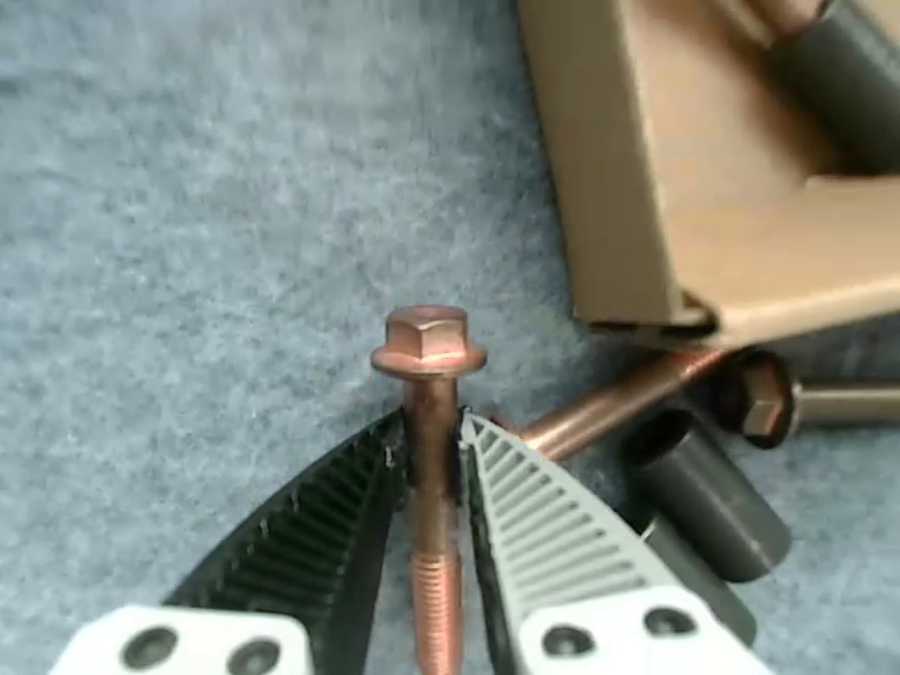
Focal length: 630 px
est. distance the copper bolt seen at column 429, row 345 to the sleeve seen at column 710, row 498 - 6.7cm.
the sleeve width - 1.7cm.
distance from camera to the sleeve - 12.8cm.
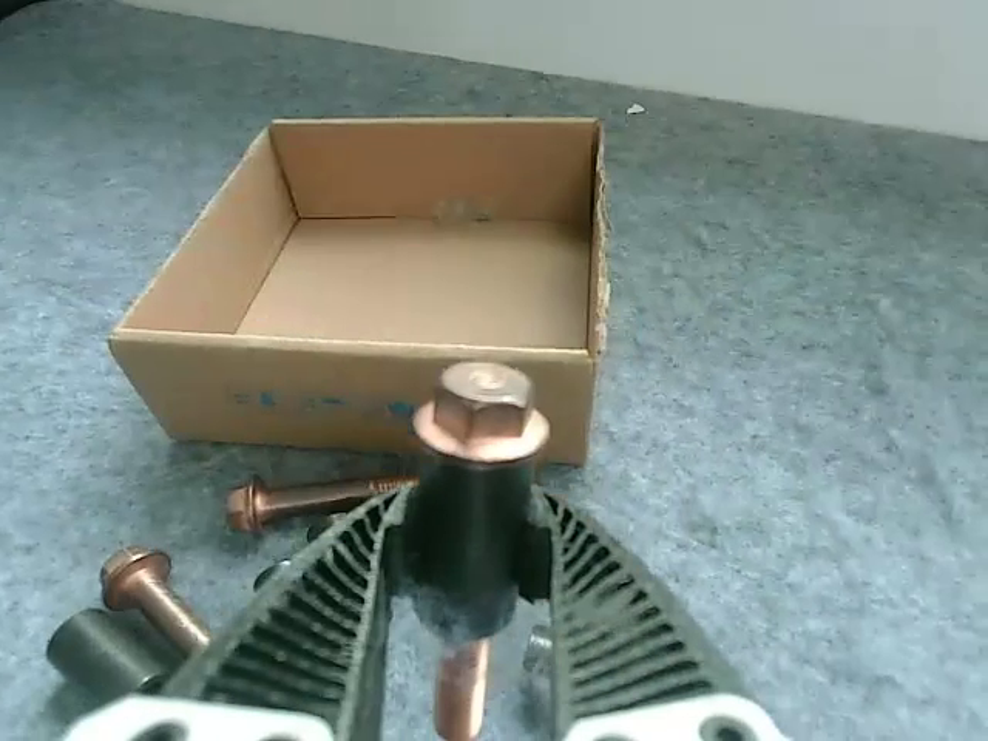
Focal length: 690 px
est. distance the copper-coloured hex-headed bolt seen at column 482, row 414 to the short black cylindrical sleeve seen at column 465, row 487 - 1.2cm.
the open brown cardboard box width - 16.0cm.
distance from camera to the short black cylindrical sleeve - 10.3cm.
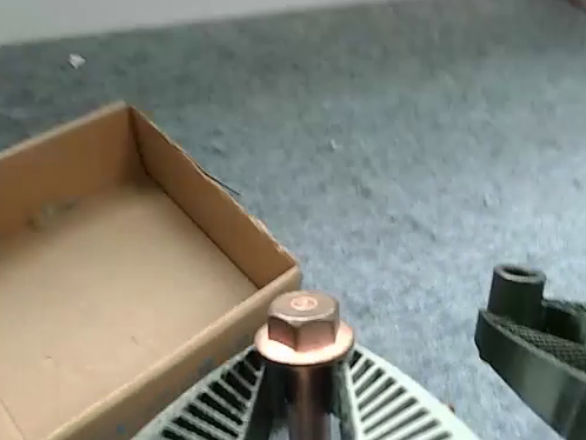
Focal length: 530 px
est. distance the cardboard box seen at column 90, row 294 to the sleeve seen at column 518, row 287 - 22.5cm.
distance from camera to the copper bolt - 11.7cm.
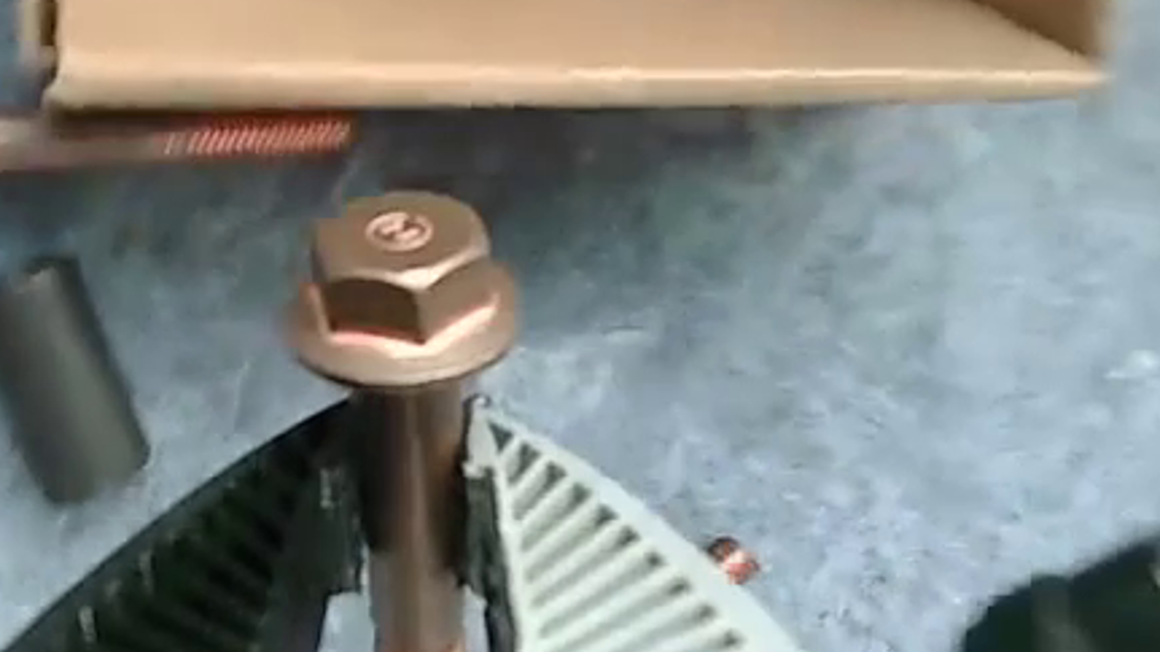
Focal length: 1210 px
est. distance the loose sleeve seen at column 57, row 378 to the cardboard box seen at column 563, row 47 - 9.0cm.
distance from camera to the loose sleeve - 18.5cm.
